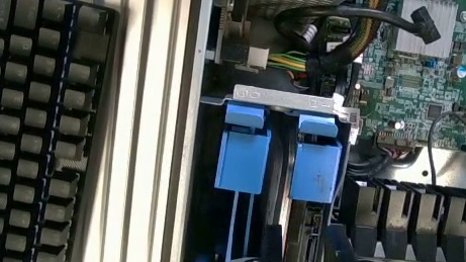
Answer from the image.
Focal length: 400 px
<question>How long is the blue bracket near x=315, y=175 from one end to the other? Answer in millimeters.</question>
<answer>Roughly 39 millimetres at its longest.</answer>
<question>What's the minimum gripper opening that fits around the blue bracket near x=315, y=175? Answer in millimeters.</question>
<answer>I'd say 20 millimetres.</answer>
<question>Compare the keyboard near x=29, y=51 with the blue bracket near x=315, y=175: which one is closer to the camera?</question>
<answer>the blue bracket</answer>
